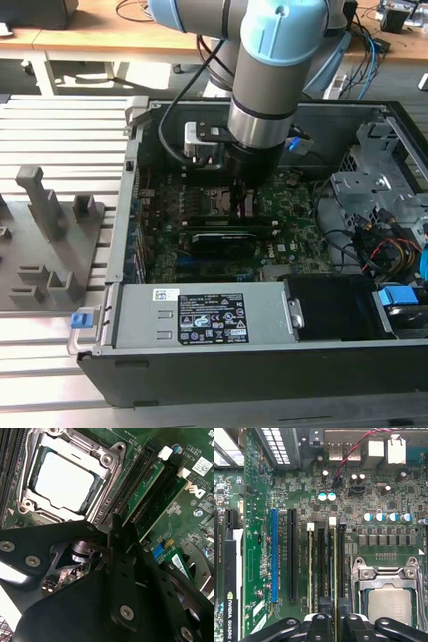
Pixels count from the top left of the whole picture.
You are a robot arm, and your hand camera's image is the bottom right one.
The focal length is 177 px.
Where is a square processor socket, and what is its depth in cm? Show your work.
Location: (390, 602)
Opposite edges: (368, 603), (411, 605)
Apparent size = √((411 - 368)² + (605 - 603)²) = 43 px
Real size ≈ 4.4 cm
Depth = focal length · real size / apparent size = 177 · 4.4 / 43 = 18.1 cm
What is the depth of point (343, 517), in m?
0.17
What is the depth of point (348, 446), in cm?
17.0
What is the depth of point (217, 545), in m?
0.18
